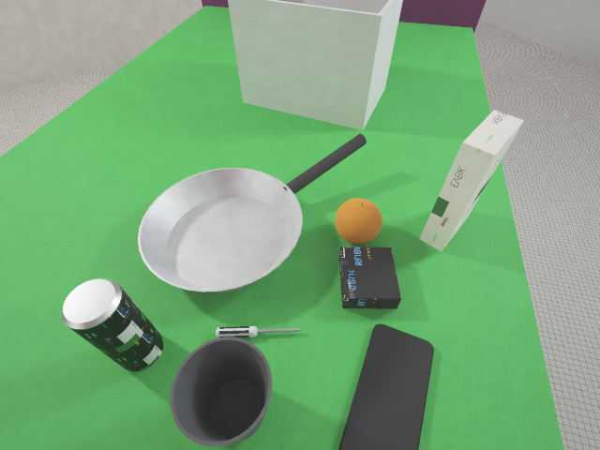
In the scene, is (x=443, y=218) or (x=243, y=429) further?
(x=443, y=218)

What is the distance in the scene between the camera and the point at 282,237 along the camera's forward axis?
516mm

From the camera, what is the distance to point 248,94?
2.509 feet

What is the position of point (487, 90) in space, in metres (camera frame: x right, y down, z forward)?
(1.374, -0.983, 2.383)

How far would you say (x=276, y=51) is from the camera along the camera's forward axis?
26.06 inches

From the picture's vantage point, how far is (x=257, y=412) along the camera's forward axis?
0.36 metres

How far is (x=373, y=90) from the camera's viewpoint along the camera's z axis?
2.246 ft

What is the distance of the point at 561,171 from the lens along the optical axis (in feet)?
5.91

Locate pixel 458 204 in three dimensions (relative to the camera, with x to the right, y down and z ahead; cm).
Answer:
(20.9, -2.7, 43.0)

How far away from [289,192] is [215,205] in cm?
13.5

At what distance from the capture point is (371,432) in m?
0.34

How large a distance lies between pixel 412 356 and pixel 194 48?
103.2 cm

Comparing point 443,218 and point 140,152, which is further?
point 140,152

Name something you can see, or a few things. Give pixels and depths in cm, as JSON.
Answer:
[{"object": "cup", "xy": [221, 392], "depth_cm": 37.2}, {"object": "box", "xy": [368, 277], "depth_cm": 43.9}, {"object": "can", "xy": [112, 323], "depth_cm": 30.6}, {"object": "pan", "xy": [227, 225], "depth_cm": 53.3}]

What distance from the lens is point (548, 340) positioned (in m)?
1.20

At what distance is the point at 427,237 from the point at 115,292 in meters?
0.42

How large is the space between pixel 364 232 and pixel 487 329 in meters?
0.20

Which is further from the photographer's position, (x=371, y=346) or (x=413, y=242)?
(x=413, y=242)
